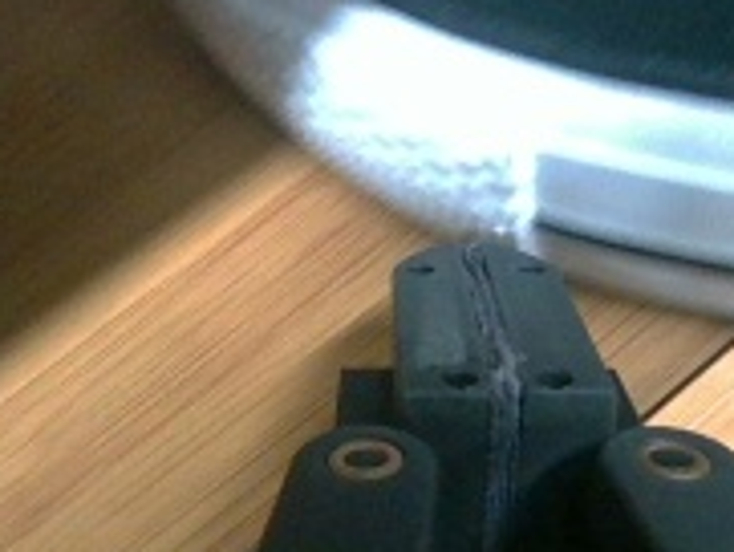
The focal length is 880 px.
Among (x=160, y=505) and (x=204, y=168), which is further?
(x=204, y=168)

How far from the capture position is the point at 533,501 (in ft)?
0.26

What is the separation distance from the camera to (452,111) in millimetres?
110

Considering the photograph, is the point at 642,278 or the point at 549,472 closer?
the point at 549,472

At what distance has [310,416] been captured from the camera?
0.376 feet

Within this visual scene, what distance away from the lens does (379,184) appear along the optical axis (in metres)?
0.12

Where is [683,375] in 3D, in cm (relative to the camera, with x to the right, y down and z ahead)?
(4.1, 1.3, 11.2)

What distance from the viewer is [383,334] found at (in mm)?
118

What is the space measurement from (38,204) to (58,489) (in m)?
0.05

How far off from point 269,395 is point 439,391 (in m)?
0.05

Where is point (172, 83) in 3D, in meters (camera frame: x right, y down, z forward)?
(-0.033, -0.033, 0.150)

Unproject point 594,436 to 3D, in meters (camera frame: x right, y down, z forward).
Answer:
(0.020, 0.014, 0.076)

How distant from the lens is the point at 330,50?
0.381 feet

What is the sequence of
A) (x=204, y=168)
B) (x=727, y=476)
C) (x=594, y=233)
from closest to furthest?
(x=727, y=476)
(x=594, y=233)
(x=204, y=168)

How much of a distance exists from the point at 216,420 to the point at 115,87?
67mm

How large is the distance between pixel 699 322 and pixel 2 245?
0.346 ft

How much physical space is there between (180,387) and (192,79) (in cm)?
5.7

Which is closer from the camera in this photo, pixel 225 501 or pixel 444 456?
pixel 444 456

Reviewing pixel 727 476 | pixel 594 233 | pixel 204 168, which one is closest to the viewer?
pixel 727 476

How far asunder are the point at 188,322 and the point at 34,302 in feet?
0.09

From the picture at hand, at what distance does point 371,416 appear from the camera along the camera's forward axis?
3.39 inches

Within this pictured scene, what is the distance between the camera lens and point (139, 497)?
0.374 feet

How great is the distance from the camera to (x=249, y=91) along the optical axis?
0.14 m
